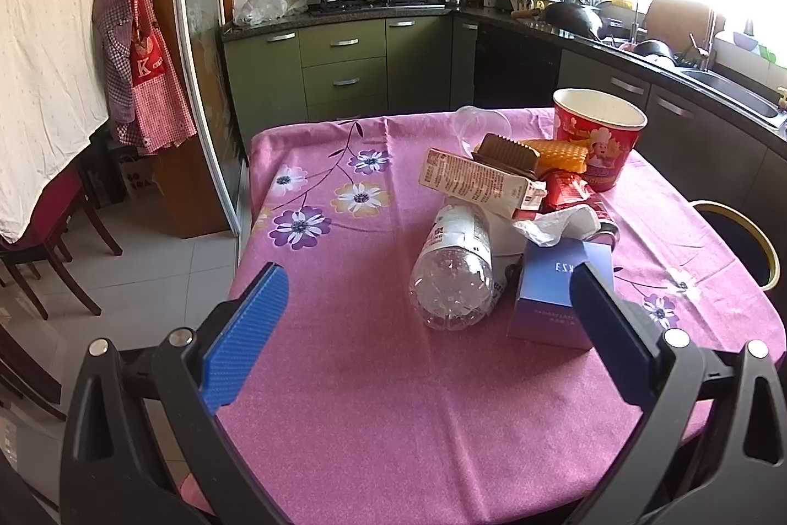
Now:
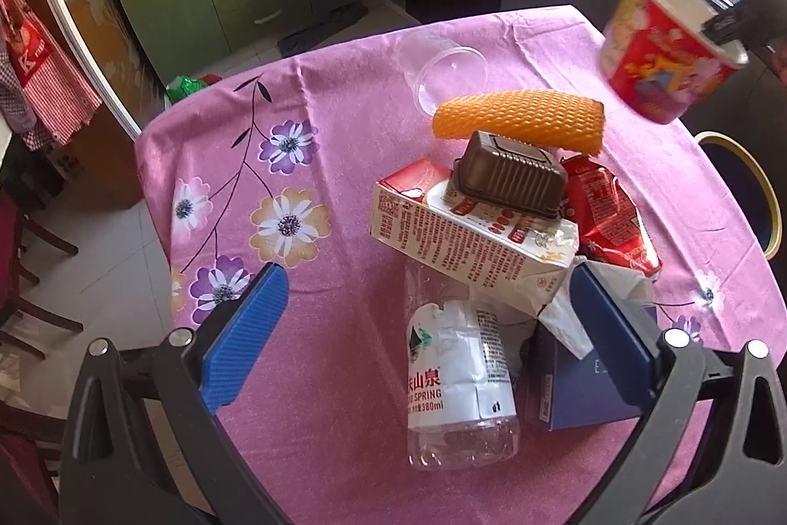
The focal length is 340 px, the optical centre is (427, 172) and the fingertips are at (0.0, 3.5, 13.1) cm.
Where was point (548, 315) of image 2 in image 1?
[521, 225]
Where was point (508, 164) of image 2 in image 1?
[506, 141]
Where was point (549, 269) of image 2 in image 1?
[517, 183]
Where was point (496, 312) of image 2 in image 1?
[488, 223]
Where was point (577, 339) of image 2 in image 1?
[540, 240]
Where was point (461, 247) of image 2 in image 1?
[470, 178]
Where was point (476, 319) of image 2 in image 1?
[473, 218]
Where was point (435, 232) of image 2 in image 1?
[456, 172]
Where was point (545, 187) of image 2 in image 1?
[525, 157]
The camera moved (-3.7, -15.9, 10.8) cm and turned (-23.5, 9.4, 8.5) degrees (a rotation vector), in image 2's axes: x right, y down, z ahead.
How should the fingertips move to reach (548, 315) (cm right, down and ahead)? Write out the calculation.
In image 1: (521, 225)
Lens distortion: noticeable, but triangulation still works here
With the camera's turn undone = (521, 225) rotated by (23.5, -9.4, -8.5) degrees = (461, 73)
Disparity in y = 73 - 315 = -242 px
Pixels from centre = 73 - 172 = -99 px
Depth = (focal length * move down - pixels from centre * move ahead) / disparity = (340 * (-15.9) - (-99) * 10.8) / (-242) = (-5406 - (-1069.2)) / (-242) = -4336.8 / (-242) = 17.9 cm
Right of the camera: about 7.1 cm
Down from the camera: about 8.4 cm
Offset = (right, down, depth) - fingertips = (7.1, 8.4, 17.9) - (0.0, 3.5, 13.1) = (7.1, 4.9, 4.8) cm
Would closing now pinch that exact spot? no
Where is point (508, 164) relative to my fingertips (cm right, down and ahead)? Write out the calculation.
In image 1: (506, 141)
Lens distortion: small
With the camera's turn undone = (506, 141) rotated by (23.5, -9.4, -8.5) degrees = (438, -20)
Disparity in y = -20 - 164 = -184 px
Pixels from centre = -20 - 172 = -192 px
Depth = (focal length * move down - pixels from centre * move ahead) / disparity = (340 * (-15.9) - (-192) * 10.8) / (-184) = (-5406 - (-2073.6)) / (-184) = -3332.4 / (-184) = 18.1 cm
Right of the camera = (x - centre x) * depth / focal length = (508 - 427) * 18.1 / 340 = 4.3 cm
Down from the camera = (y - centre y) * depth / focal length = (164 - 172) * 18.1 / 340 = -0.4 cm
Offset = (right, down, depth) - fingertips = (4.3, -0.4, 18.1) - (0.0, 3.5, 13.1) = (4.3, -3.9, 5.0) cm
Would closing now pinch that exact spot? no
